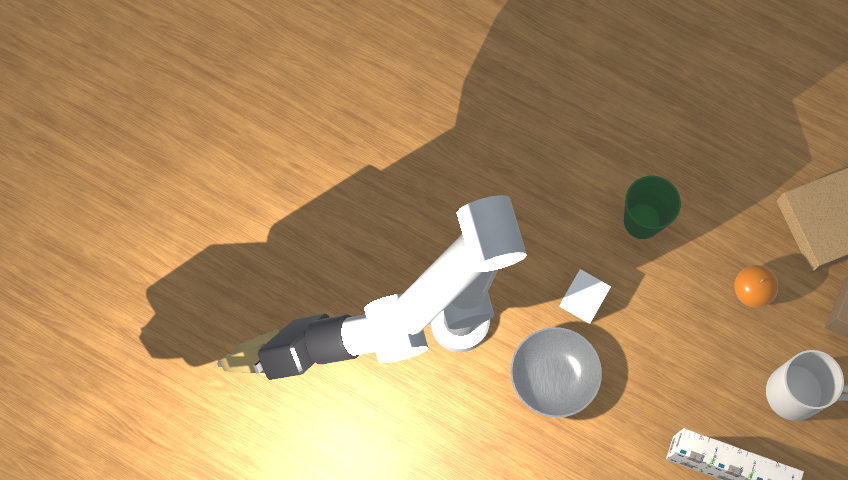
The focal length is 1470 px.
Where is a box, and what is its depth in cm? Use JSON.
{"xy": [725, 459], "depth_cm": 214.4}
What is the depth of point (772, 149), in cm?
237.0
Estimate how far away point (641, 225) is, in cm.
222.5
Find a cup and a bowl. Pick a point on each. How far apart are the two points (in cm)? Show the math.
Cup: at (650, 206), depth ≈ 233.7 cm
Bowl: at (556, 372), depth ≈ 226.3 cm
Difference across the image ≈ 30.1 cm
Depth difference = 233.7 - 226.3 = 7.4 cm
Total distance = sqrt(difference across the image^2 + depth difference^2) = sqrt(30.1^2 + 7.4^2) = 31.0 cm
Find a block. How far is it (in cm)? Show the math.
Pixel: (585, 296)
Edges: (574, 314), (595, 278)
Size in the image = sqrt((595 - 574)^2 + (314 - 278)^2) = 42 px
Actual size ≈ 6.3 cm
Depth = focal length * actual size / size in the image = 1470 * 6.3 / 42 = 220.5 cm
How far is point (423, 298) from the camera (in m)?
1.88
